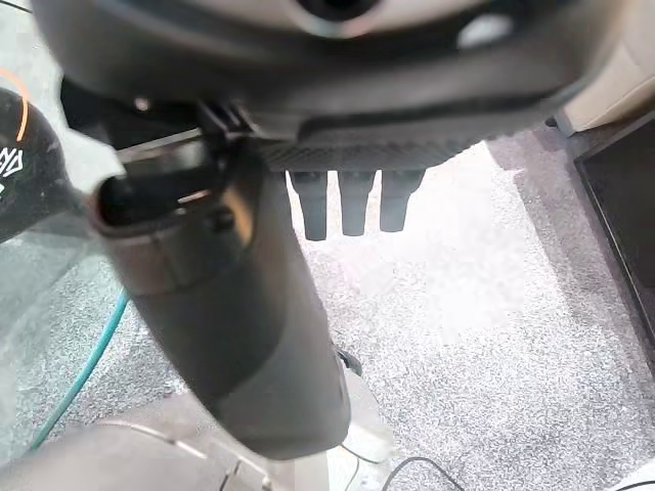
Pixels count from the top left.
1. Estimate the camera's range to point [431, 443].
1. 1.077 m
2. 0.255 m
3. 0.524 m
3.
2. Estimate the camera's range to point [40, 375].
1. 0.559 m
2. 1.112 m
1.
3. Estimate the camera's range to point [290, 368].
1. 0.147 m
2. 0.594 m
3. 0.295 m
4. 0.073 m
4.
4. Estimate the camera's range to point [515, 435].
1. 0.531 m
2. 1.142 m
1.
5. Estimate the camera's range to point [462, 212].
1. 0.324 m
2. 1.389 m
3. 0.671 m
3.
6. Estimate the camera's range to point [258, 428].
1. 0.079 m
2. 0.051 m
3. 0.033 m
1.
